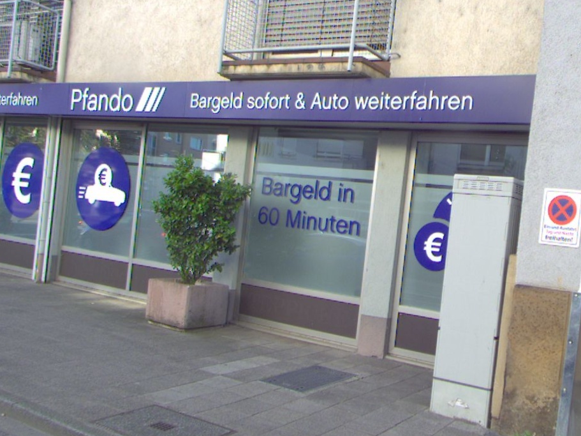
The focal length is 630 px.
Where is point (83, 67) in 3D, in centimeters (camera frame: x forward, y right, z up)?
(1023, -302, 215)

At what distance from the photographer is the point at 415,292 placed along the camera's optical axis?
678 cm

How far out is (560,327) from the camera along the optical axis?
14.0ft

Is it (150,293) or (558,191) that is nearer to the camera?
(558,191)

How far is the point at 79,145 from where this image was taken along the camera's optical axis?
10598 millimetres

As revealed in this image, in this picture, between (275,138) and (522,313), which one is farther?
(275,138)

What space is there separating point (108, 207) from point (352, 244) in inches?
168

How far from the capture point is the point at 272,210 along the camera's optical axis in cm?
795

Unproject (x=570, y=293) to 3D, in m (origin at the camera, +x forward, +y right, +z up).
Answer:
(4.27, 2.01, -0.52)

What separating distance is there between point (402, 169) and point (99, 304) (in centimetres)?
466

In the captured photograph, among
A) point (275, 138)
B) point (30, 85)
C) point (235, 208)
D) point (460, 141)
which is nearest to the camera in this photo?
point (460, 141)

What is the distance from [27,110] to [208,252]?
14.0 ft

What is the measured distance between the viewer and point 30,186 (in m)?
10.9

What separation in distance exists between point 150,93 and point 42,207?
3068mm

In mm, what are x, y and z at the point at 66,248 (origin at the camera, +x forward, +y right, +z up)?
(10348, -3360, -470)

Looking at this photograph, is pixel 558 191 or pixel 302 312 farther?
pixel 302 312

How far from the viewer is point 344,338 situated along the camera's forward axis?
7112 millimetres

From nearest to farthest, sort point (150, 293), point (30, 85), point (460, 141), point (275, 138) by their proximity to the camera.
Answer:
1. point (460, 141)
2. point (275, 138)
3. point (150, 293)
4. point (30, 85)

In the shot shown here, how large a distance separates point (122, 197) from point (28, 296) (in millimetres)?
1792

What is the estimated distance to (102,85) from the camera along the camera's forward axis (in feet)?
30.0

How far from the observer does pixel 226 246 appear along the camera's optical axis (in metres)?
7.60

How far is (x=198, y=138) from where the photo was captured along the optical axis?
1087 cm

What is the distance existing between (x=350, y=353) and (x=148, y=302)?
8.10 feet
